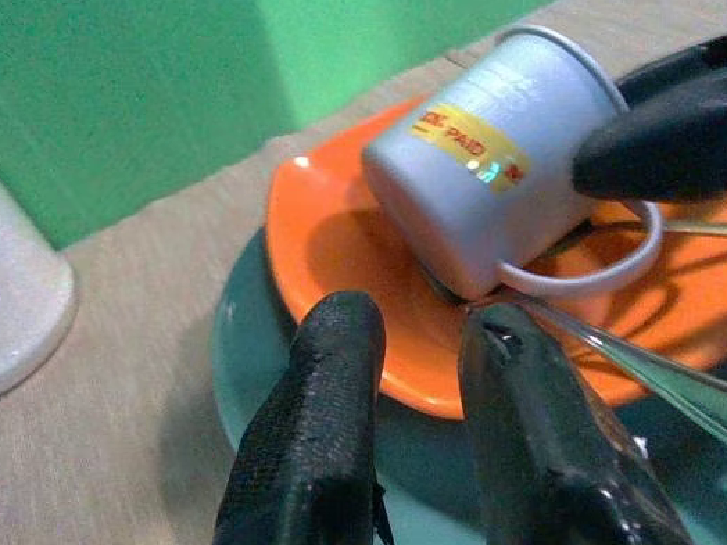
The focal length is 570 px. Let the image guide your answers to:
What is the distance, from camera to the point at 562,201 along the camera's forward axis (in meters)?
0.197

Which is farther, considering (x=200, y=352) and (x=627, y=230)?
(x=200, y=352)

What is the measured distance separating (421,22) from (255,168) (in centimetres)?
16.9

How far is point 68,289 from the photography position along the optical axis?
30.9cm

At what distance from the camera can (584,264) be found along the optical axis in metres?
0.229

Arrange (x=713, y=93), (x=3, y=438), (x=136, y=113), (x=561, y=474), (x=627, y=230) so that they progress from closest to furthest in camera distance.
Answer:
(x=561, y=474) → (x=713, y=93) → (x=627, y=230) → (x=3, y=438) → (x=136, y=113)

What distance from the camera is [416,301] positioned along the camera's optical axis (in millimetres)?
243

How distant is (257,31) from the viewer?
358mm

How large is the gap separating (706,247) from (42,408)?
0.292 meters

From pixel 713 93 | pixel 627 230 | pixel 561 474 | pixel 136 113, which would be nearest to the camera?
pixel 561 474

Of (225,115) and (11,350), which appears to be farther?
(225,115)

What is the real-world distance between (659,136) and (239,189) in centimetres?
28.0

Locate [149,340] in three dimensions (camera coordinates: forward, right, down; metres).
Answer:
(0.288, -0.109, 0.035)

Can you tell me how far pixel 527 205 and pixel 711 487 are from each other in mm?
102

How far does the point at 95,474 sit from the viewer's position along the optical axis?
0.238 meters

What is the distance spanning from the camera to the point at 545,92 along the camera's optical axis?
0.193 meters

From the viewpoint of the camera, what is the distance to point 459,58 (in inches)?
17.73

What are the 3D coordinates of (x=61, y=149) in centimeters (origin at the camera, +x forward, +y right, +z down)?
(32.8, -17.4, -7.1)

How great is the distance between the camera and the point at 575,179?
0.157 metres

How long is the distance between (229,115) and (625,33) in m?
0.311

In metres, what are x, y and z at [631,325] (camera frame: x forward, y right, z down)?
(0.187, 0.089, 0.018)

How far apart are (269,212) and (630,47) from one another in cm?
33.7
